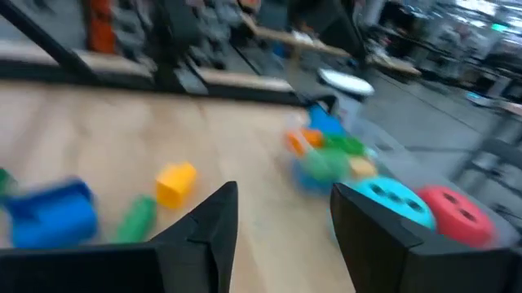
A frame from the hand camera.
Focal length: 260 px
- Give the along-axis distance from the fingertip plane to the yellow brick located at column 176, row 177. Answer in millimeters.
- 181 mm.
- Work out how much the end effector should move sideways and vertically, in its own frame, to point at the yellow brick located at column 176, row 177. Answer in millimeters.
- 112 mm left and 86 mm down.
